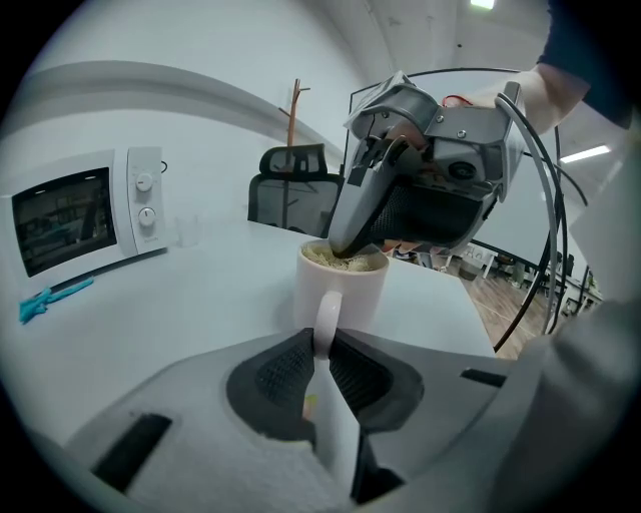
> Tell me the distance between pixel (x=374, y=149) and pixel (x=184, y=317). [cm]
26.5 cm
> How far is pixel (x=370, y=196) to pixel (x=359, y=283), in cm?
6.4 cm
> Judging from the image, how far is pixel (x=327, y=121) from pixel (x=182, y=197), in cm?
137.2 cm
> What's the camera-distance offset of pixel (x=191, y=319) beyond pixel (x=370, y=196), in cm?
4.4 cm
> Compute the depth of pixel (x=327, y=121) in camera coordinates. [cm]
116.5 cm
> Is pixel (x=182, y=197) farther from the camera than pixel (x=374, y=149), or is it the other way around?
pixel (x=182, y=197)
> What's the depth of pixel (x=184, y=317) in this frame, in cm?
14.4 cm
